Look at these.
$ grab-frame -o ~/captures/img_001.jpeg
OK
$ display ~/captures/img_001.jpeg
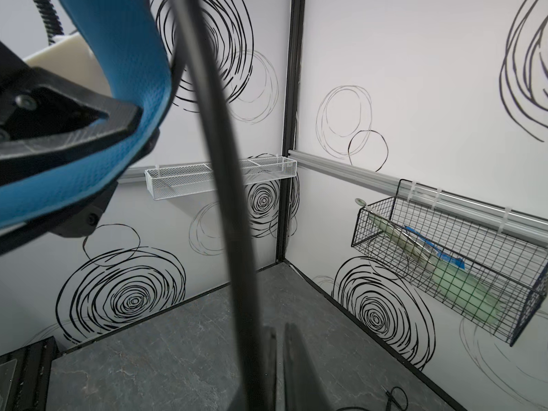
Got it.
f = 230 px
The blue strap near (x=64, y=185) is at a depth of 9.4 cm.
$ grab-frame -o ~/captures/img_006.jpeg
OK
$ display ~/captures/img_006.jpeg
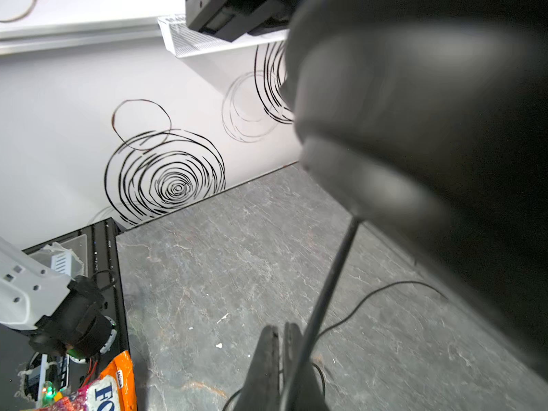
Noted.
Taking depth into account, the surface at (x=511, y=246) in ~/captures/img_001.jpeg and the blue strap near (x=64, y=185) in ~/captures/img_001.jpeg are 59.2 cm apart.
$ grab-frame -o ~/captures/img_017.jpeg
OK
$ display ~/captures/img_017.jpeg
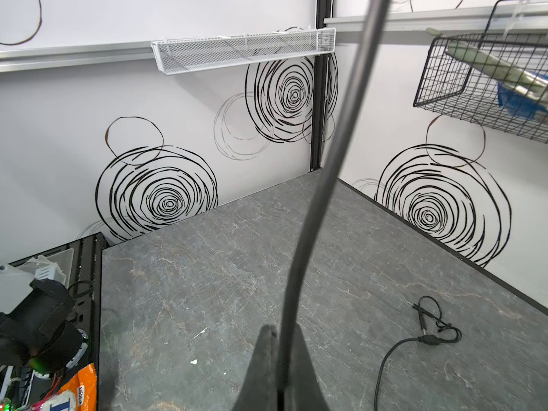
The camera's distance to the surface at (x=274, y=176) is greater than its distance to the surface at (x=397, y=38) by 32.2 cm.
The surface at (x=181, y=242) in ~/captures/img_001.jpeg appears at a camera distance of 73.4 cm.
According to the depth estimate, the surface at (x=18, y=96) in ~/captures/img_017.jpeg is 44.8 cm from the camera.
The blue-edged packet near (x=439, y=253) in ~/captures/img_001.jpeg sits 40.1 cm from the camera.
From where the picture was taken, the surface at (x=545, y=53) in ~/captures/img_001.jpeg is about 34.6 cm away.
